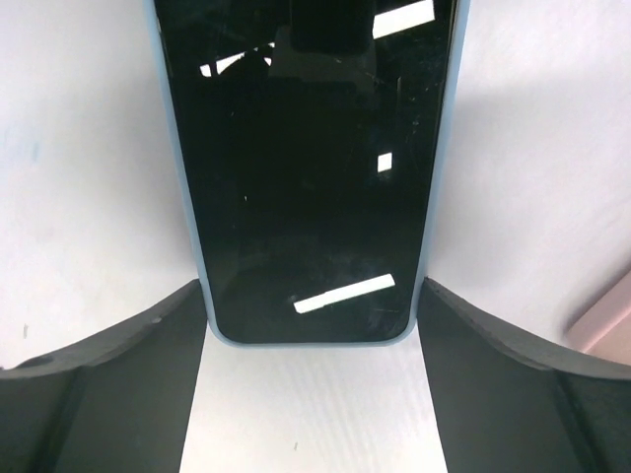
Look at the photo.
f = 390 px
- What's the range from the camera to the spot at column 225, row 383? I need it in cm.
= 19.5
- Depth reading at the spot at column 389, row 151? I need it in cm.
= 11.2
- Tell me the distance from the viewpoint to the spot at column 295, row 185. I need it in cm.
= 11.7
